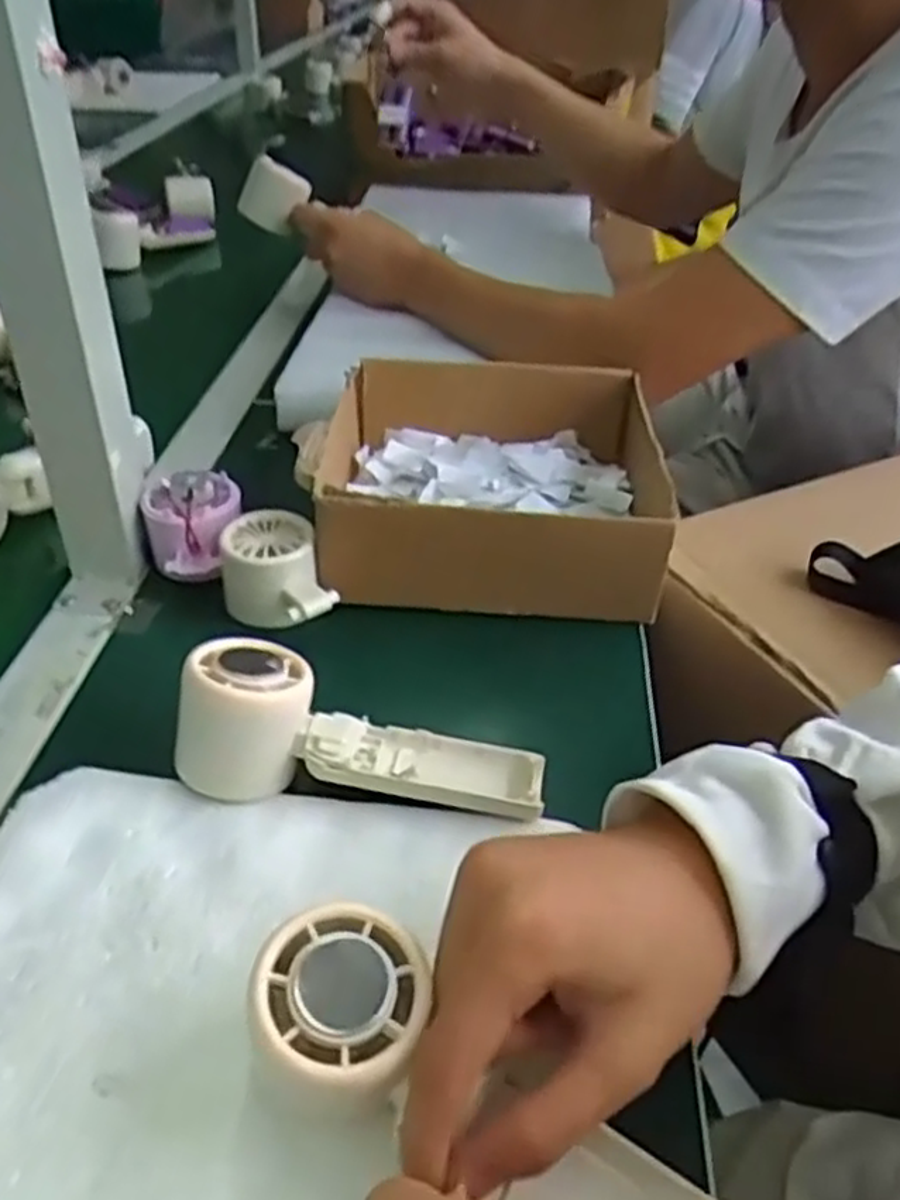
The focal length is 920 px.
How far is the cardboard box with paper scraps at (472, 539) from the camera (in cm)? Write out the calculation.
Edges: (313, 495), (674, 495)
Physical span ≈ 23.2 cm
Span in the image = 674 − 313 = 361 px
Distance = focal length × physical span ÷ span in the image = 920 × 23.2 ÷ 361 = 59.1 cm
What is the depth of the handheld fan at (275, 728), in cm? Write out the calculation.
Edges: (176, 734), (544, 757)
Physical span ≈ 17.1 cm
Span in the image = √((544 − 176)² + (757 − 734)²) = 369 px
Distance = focal length × physical span ÷ span in the image = 920 × 17.1 ÷ 369 = 42.6 cm
